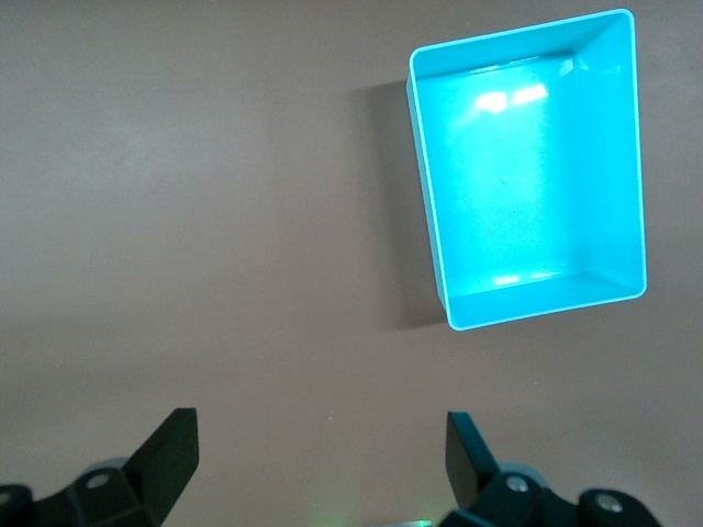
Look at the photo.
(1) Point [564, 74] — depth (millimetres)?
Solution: 554 millimeters
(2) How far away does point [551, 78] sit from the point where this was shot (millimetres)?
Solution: 555 millimeters
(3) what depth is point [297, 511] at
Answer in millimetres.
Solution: 676 millimeters
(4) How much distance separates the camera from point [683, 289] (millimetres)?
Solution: 616 millimeters
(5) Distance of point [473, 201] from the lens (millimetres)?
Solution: 585 millimeters
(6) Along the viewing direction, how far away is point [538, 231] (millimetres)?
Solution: 595 millimeters
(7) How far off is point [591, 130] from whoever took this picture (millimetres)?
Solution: 544 millimeters
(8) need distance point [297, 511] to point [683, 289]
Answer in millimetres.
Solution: 679 millimeters
